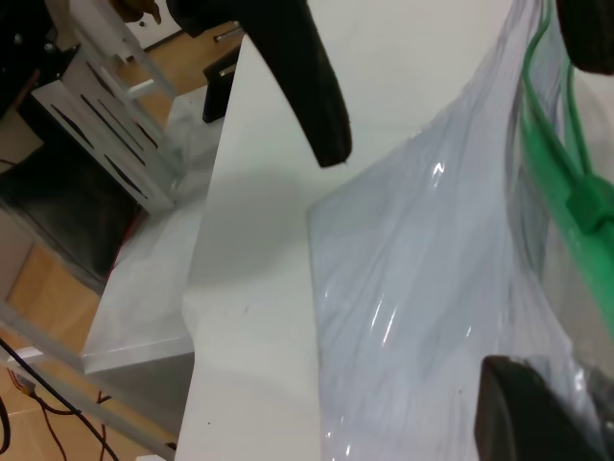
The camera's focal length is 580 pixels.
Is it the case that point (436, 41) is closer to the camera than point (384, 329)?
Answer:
no
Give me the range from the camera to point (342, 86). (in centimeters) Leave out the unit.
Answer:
50.9
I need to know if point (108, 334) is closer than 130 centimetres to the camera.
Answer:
yes
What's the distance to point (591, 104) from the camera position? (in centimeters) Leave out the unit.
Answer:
34.9
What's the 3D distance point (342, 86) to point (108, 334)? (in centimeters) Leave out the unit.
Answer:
63.7
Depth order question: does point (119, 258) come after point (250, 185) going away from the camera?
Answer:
yes
